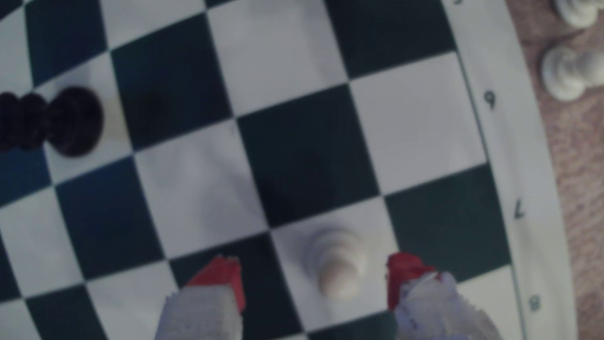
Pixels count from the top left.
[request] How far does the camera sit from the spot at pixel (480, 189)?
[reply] The spot at pixel (480, 189) sits about 150 mm away.
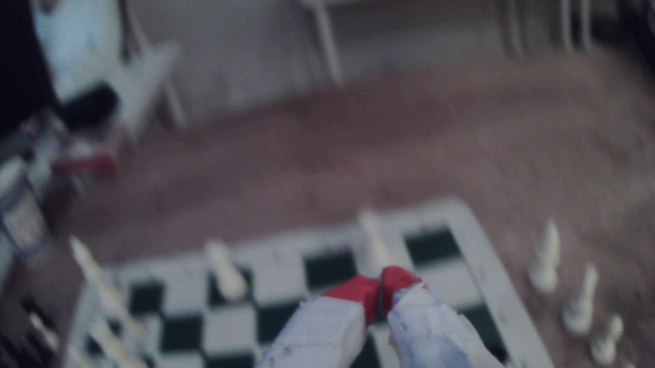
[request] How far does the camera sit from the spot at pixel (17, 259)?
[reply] The spot at pixel (17, 259) sits about 306 mm away.
